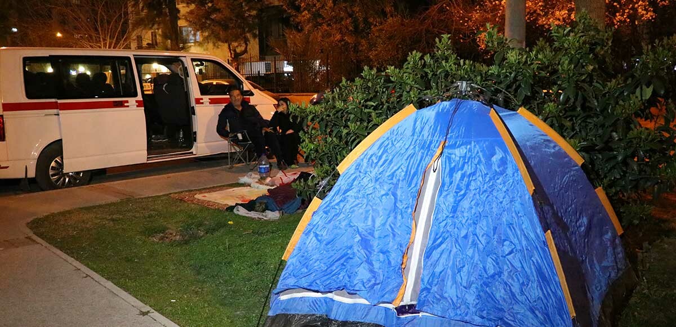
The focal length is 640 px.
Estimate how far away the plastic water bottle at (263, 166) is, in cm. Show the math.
Endpoints: (264, 155), (263, 178)
Physical size ~ 37.5 cm
Size in the image = sqrt((264 - 263)**2 + (178 - 155)**2) = 23 px
Distance = focal length * physical size / size in the image = 640 * 37.5 / 23 = 1043.5 cm
